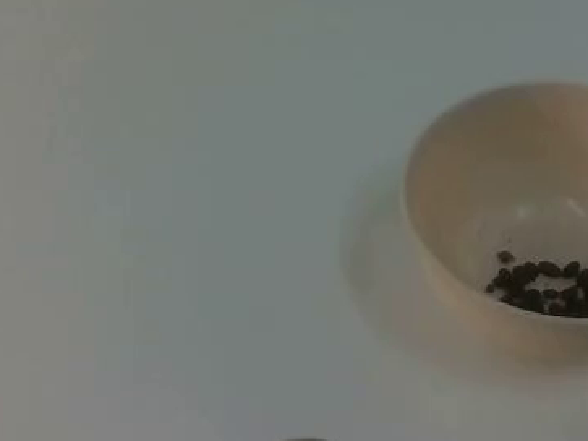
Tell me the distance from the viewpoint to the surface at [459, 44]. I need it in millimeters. ~614 mm
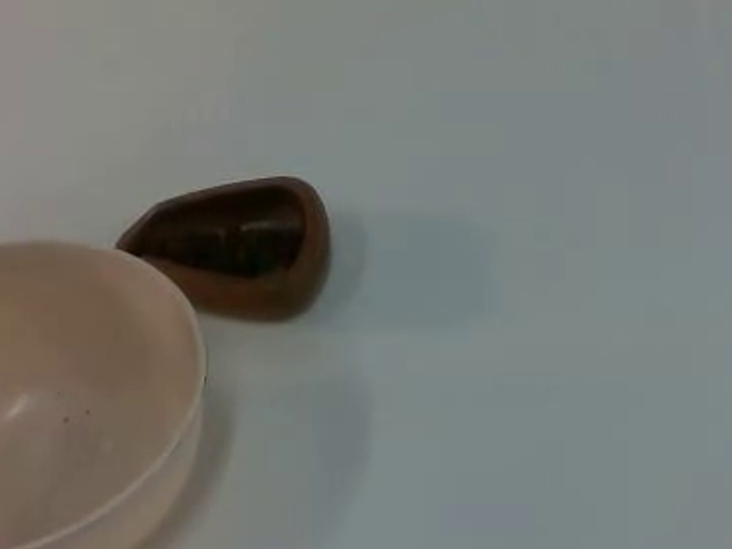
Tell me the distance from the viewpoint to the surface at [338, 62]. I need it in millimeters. ~666 mm
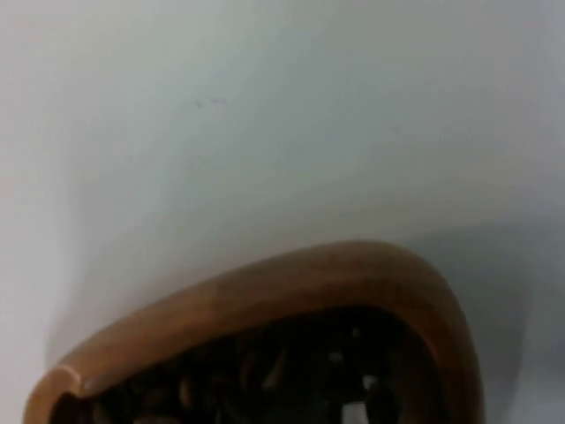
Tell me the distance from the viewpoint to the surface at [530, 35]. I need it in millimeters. ~113 mm
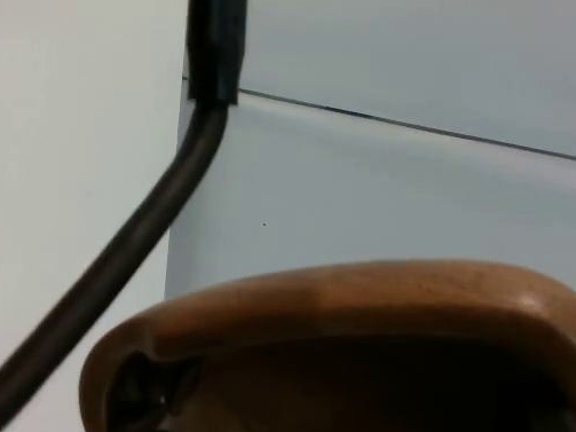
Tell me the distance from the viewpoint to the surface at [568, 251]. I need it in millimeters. ~508 mm
